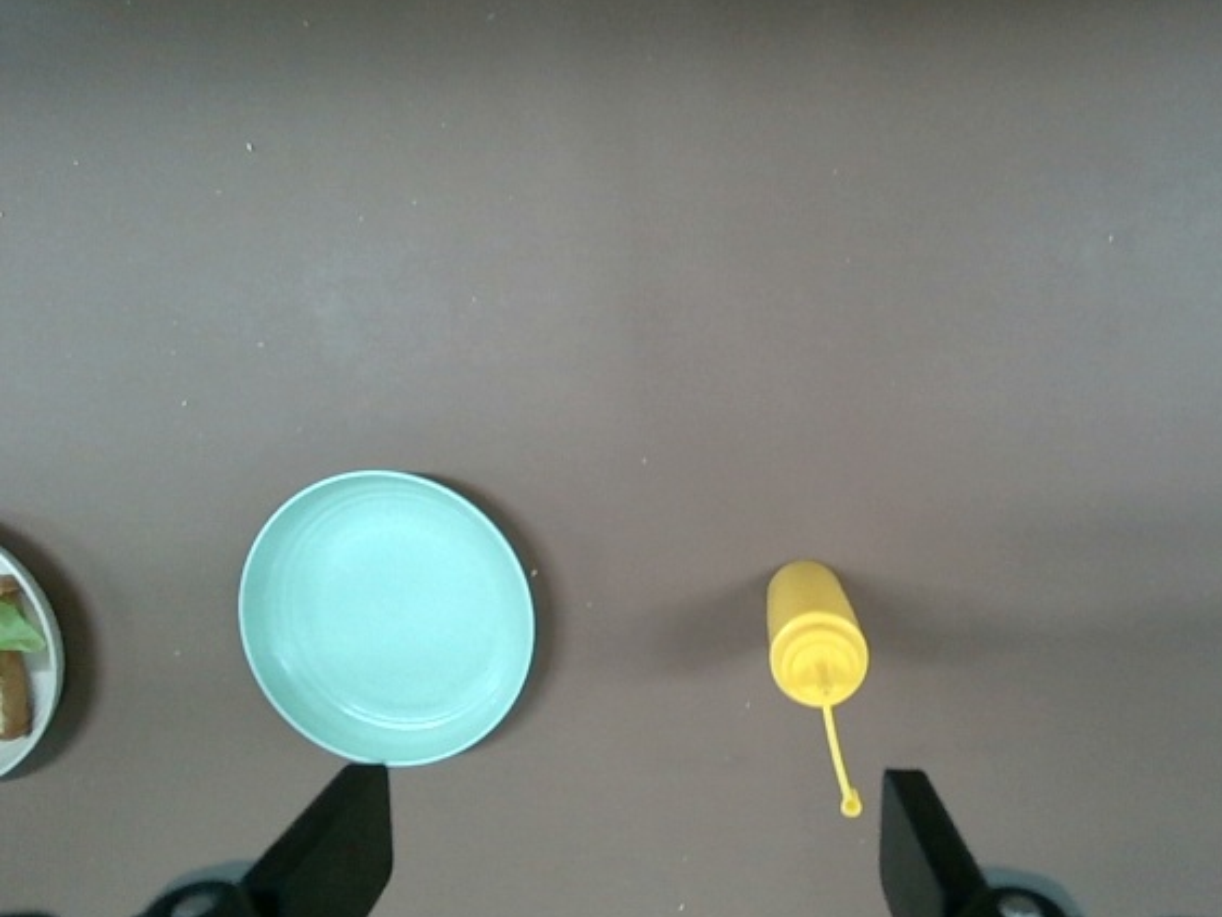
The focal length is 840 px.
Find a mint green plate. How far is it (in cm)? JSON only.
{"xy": [386, 610], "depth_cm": 56.3}
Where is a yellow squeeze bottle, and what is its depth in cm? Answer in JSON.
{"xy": [811, 621], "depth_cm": 41.3}
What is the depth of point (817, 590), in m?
0.469
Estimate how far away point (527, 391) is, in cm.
54.5
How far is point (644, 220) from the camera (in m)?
0.526
